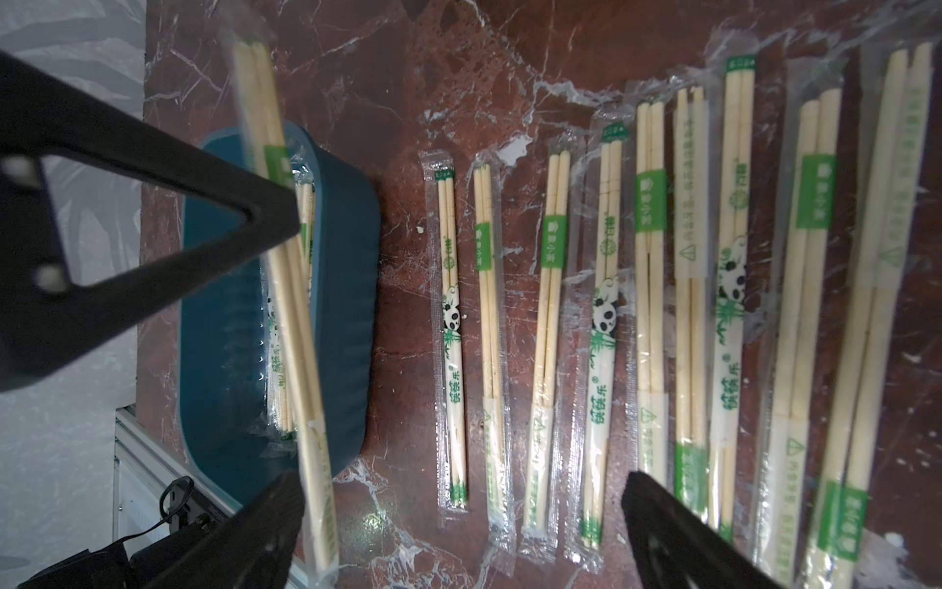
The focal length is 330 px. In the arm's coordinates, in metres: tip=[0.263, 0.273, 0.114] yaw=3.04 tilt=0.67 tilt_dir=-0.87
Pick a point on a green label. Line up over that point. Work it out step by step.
Green label: pixel (819, 166)
Where the gripper would land: (554, 392)
Error right in the picture ≈ 0.102 m
Error up in the picture ≈ 0.099 m
Picture right, in the arm's axes = (cos(yaw), sin(yaw)) = (cos(3.04), sin(3.04)) = (-0.995, 0.101)
Picture up, in the arm's axes = (-sin(yaw), cos(yaw)) = (-0.101, -0.995)
Move = error right × picture right + error up × picture up = 0.102 × (-0.995, 0.101) + 0.099 × (-0.101, -0.995) = (-0.111, -0.088) m
New position = tip + move = (0.263, 0.273) + (-0.111, -0.088) = (0.152, 0.185) m
Length of the move = √((-0.111)² + (-0.088)²) = 0.142 m
Lined up before the move (within 0.02 m)? 0.142 ≥ 0.02, so no
